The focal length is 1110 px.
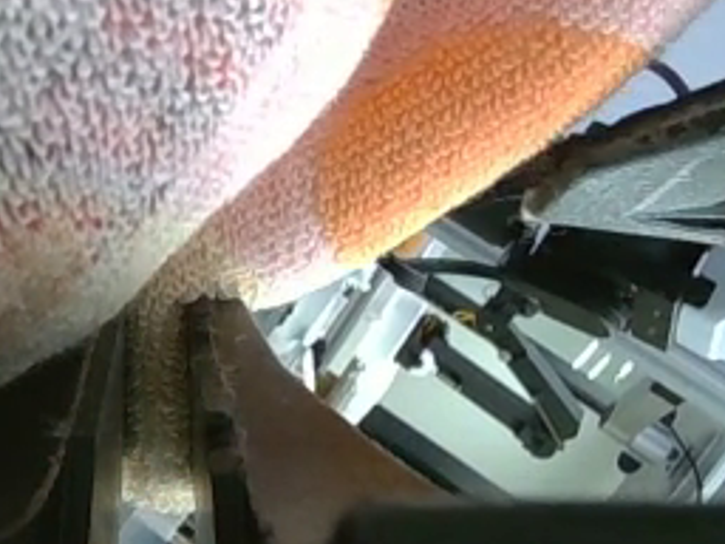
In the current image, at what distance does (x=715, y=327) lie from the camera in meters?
0.49

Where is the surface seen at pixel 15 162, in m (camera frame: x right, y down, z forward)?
(-0.027, -0.008, 0.084)

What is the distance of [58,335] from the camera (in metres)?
0.10

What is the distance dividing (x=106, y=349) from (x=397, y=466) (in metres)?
0.04

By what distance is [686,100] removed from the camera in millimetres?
140

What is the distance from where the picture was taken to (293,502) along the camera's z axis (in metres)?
0.07

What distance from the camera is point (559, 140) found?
0.14m

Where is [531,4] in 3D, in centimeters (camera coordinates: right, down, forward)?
(1.9, -3.1, 12.9)

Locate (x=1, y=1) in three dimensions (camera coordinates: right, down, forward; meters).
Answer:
(-0.025, -0.018, 0.072)

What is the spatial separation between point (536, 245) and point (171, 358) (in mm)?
393

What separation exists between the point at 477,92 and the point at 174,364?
49mm

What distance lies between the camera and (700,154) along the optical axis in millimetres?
139

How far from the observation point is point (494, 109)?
0.13 metres

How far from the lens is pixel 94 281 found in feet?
0.34

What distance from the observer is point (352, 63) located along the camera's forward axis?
12.7 cm

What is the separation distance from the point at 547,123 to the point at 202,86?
0.05 m

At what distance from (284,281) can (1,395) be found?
5.1 centimetres

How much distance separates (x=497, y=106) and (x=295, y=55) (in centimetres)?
3.5
